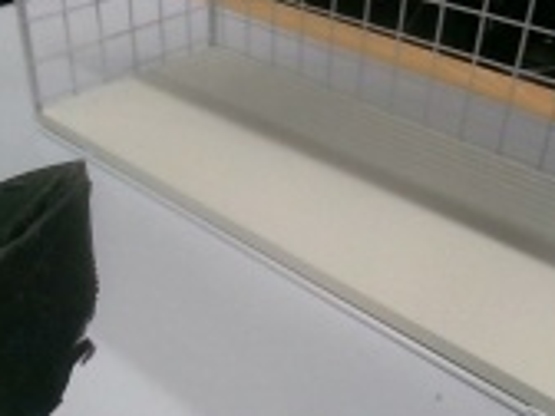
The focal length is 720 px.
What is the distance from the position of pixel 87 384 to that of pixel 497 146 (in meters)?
0.279

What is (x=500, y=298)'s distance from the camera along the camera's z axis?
31.3 centimetres

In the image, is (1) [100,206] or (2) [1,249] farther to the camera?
(1) [100,206]

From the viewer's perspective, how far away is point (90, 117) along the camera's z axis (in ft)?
1.459

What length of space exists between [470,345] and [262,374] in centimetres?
8.5

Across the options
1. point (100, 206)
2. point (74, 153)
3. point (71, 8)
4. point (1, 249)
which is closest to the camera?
point (1, 249)

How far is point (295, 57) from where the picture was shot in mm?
536

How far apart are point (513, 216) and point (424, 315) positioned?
0.094m

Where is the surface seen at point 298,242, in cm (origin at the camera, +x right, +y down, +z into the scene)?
(1.1, 1.6, 34.5)

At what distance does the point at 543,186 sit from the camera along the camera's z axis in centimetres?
39.0

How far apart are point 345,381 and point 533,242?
0.407 feet

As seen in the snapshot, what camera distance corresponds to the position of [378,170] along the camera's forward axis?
0.401 metres

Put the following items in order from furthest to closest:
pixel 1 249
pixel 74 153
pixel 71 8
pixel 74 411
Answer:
1. pixel 71 8
2. pixel 74 153
3. pixel 74 411
4. pixel 1 249

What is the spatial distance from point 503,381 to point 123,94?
0.304m

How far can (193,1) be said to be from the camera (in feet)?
2.197

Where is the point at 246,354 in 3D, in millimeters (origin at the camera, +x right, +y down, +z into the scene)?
(-13, 61, 303)

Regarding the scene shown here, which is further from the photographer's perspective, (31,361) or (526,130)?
(526,130)

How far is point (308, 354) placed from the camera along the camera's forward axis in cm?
30.4

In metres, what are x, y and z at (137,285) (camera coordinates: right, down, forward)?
(-0.065, 0.036, 0.338)

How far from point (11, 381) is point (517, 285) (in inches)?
11.02

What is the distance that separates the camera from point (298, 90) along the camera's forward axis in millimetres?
482

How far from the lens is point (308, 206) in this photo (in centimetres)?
36.9
